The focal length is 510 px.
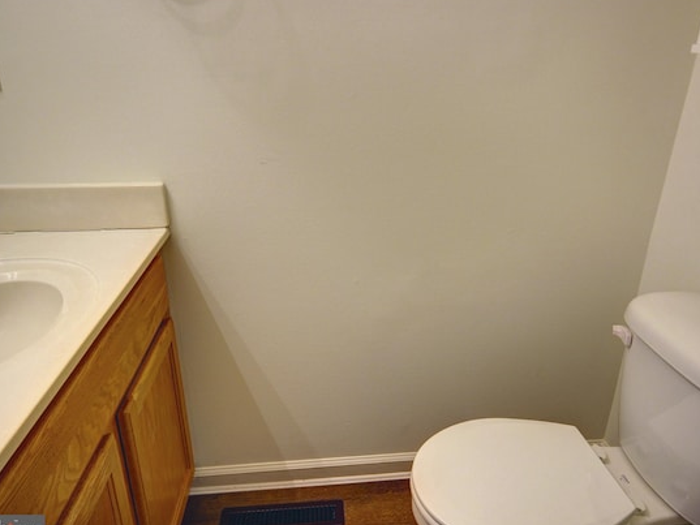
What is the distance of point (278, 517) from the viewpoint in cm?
153

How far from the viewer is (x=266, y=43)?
3.87ft

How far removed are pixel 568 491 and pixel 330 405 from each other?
2.37 ft

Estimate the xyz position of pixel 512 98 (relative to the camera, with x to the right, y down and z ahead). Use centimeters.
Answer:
(41, -41, 127)

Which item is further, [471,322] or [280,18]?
[471,322]

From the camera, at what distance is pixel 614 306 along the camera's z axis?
151cm

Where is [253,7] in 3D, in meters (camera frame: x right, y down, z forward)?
(-0.22, -0.57, 1.15)

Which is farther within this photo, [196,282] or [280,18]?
[196,282]

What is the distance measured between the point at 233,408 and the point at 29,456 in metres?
0.88

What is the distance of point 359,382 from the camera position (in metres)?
1.54

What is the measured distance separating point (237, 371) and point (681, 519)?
115 cm

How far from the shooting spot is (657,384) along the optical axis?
108cm

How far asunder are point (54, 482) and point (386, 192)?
93 cm

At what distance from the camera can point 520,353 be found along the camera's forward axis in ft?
5.07

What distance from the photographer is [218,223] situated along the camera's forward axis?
1327 millimetres

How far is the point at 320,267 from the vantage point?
139 centimetres

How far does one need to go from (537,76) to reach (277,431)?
1250mm

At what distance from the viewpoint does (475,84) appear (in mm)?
1247

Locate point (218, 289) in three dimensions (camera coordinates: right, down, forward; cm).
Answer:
(-36, 7, 139)

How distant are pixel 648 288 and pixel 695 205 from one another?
30 centimetres

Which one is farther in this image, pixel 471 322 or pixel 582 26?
pixel 471 322
